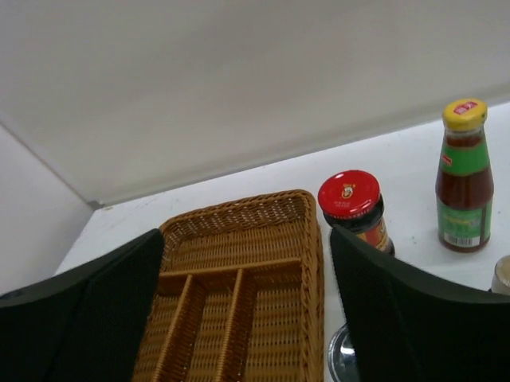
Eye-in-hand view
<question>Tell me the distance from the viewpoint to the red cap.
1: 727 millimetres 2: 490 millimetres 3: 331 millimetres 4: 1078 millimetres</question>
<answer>3</answer>
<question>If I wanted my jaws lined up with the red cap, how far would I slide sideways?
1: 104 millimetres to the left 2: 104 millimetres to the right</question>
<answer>2</answer>
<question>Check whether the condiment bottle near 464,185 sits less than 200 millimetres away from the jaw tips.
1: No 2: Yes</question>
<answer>1</answer>
